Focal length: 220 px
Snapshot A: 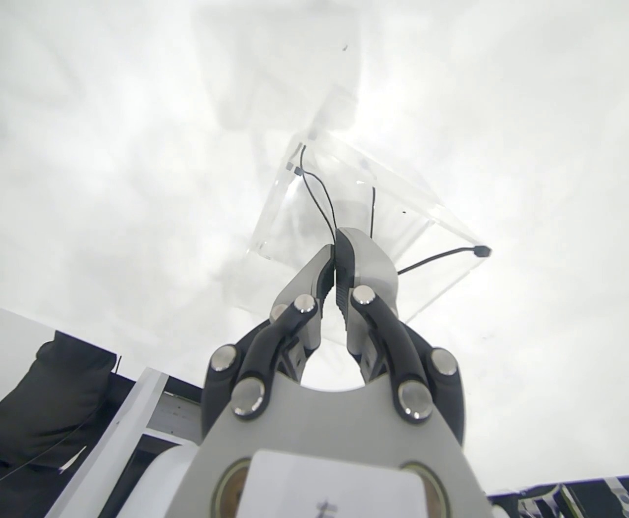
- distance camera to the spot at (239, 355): 7.2 centimeters.
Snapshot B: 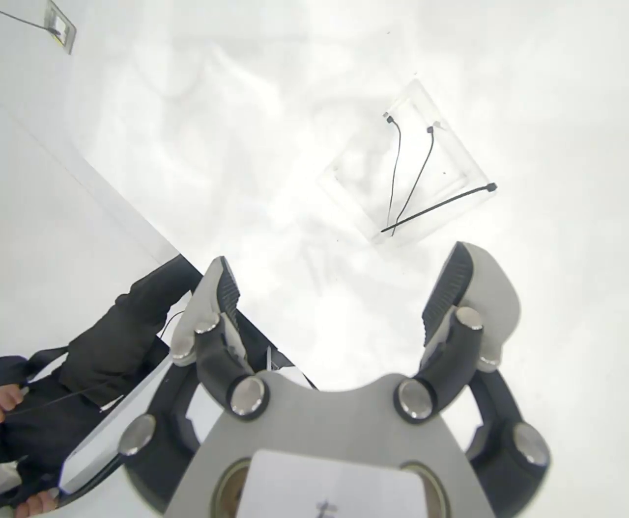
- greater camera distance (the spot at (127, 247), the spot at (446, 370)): The spot at (127, 247).
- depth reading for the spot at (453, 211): 19.6 centimeters.
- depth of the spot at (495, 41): 14.8 centimeters.
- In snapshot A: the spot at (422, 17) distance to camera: 8.8 centimeters.
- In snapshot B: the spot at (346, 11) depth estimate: 15.9 centimeters.
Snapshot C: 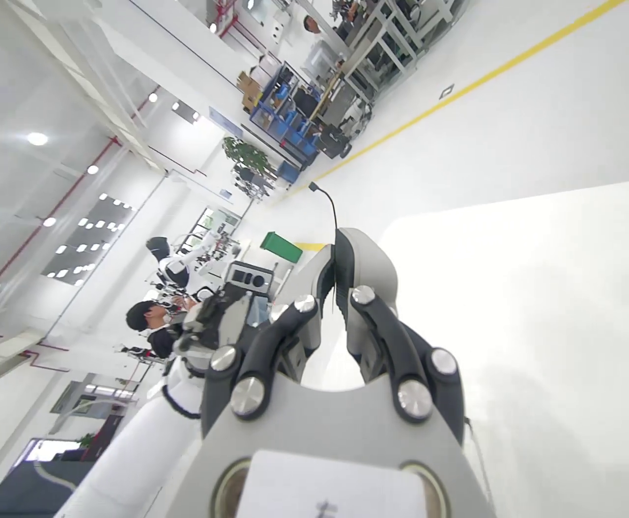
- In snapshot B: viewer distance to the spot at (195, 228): 26.6 centimeters.
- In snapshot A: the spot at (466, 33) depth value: 9.0 centimeters.
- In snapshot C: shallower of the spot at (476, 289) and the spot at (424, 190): The spot at (476, 289).
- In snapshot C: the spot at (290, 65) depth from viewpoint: 403.4 centimeters.
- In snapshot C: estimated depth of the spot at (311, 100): 383.2 centimeters.
